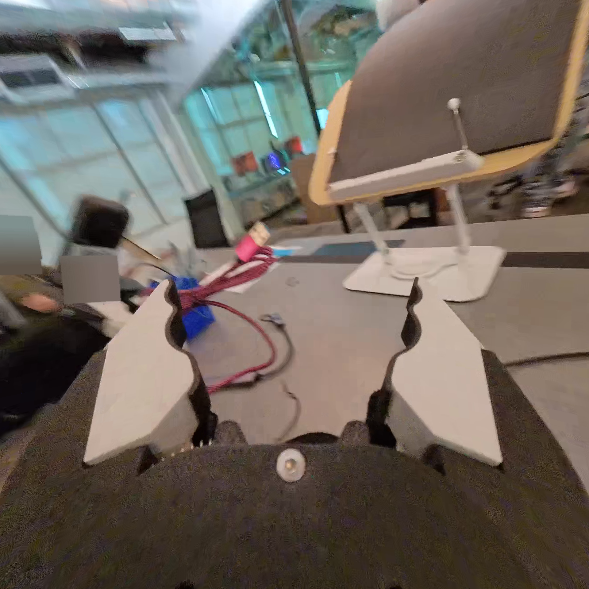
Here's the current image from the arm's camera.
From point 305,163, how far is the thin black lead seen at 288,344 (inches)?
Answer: 138.2 in
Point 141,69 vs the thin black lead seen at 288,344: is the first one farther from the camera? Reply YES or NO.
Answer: YES
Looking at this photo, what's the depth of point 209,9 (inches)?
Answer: 115.3 in
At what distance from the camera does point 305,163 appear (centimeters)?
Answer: 336.6 cm
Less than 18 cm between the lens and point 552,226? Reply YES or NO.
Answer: NO
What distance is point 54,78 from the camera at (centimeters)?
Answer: 308.1 cm
